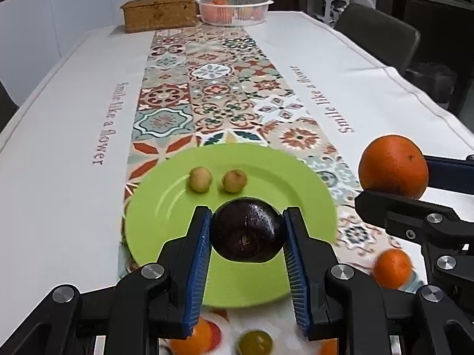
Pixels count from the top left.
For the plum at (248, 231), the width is 3 cm.
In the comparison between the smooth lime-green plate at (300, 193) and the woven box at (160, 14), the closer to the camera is the smooth lime-green plate.
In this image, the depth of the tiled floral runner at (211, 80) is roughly 60 cm.
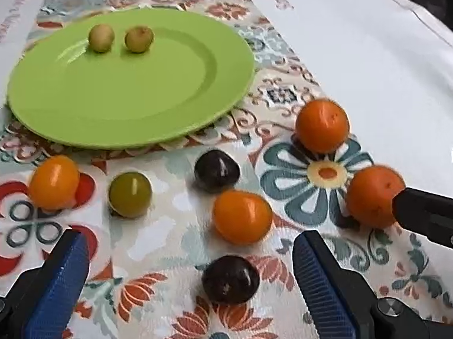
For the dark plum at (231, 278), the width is 3 cm.
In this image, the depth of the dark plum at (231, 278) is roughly 17 cm.
